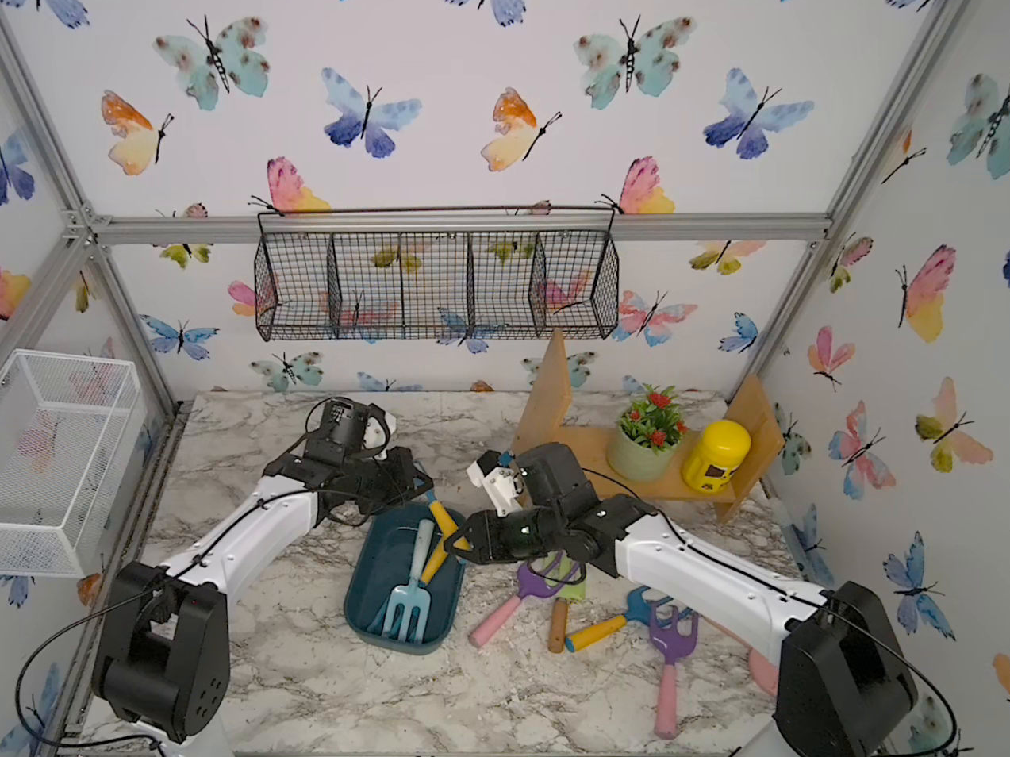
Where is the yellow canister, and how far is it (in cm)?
(722, 446), 92.1 cm
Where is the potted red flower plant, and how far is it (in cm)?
(655, 407), 90.1 cm
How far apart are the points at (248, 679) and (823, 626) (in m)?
0.726
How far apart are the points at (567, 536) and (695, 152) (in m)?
0.647
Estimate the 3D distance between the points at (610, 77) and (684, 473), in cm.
60.7
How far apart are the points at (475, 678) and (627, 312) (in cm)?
71.3
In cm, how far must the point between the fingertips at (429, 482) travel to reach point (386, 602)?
21.1
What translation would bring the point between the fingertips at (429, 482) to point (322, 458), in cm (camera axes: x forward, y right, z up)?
-17.2, -12.9, 3.4
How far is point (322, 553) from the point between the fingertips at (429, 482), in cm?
25.7
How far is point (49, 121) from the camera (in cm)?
84.2
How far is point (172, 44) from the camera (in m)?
0.783
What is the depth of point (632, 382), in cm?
124.2
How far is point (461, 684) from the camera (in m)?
0.874
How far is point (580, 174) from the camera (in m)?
0.921
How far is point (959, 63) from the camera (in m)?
0.768
